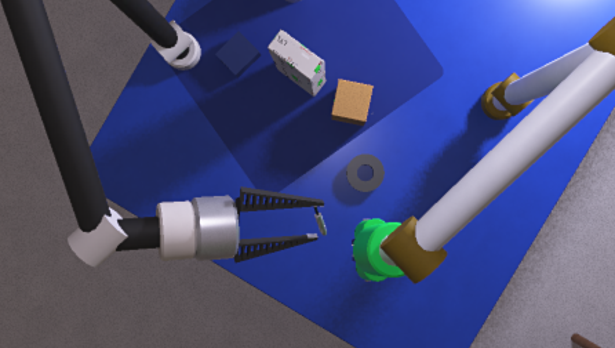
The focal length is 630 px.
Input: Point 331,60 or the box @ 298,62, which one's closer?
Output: box @ 298,62
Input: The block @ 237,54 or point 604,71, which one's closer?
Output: point 604,71
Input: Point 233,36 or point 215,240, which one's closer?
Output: point 215,240
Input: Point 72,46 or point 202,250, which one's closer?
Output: point 202,250
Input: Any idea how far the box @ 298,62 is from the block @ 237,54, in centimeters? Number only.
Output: 20.6
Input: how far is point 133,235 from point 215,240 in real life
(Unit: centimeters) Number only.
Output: 10.0
